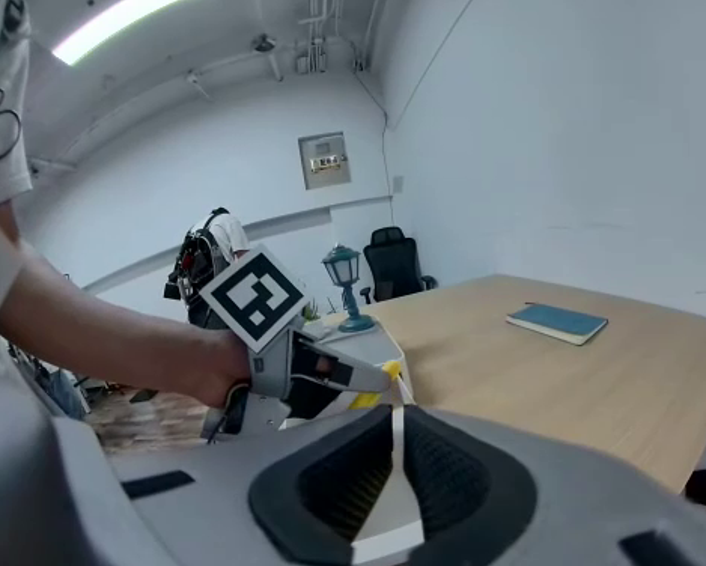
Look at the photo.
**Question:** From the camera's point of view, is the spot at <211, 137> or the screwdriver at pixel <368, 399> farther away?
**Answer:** The spot at <211, 137>, I'd say.

